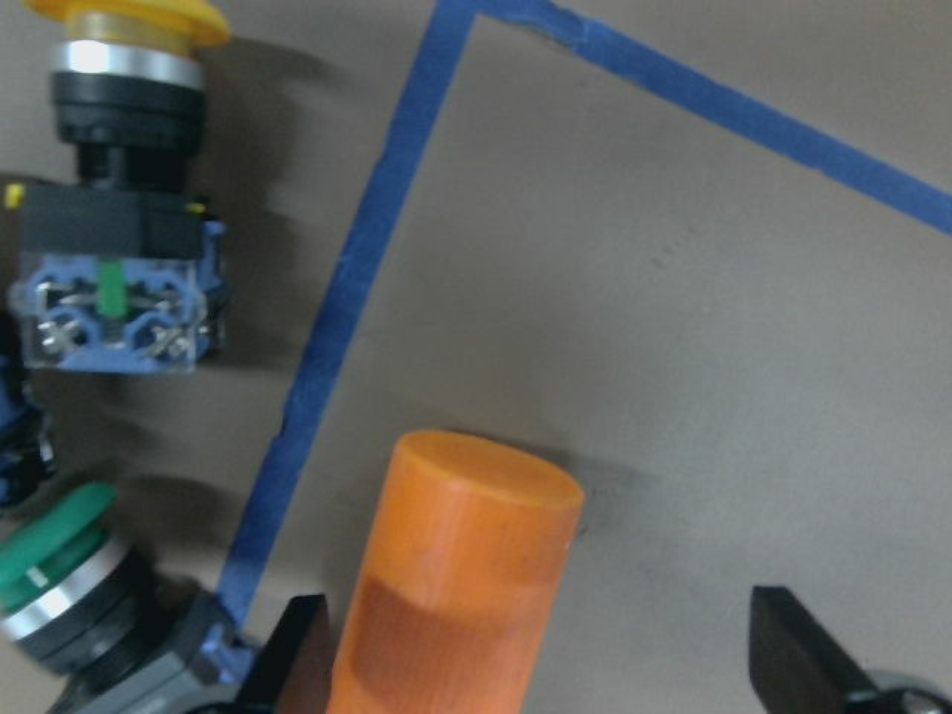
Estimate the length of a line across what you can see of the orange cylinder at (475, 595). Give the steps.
Physical span ≈ 4.4 cm
Endpoints: (362, 564), (548, 616)
Span in the image = √((548 - 362)² + (616 - 564)²) = 193 px
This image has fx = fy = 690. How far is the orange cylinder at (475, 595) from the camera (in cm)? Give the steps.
Distance from the camera = focal length · physical span / span in the image = 690 · 4.4 / 193 = 15.7 cm
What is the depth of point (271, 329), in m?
0.176
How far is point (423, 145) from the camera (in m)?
0.175
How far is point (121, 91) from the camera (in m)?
0.139
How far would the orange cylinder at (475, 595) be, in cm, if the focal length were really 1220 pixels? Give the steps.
Distance from the camera = focal length · physical span / span in the image = 1220 · 4.4 / 193 = 27.8 cm
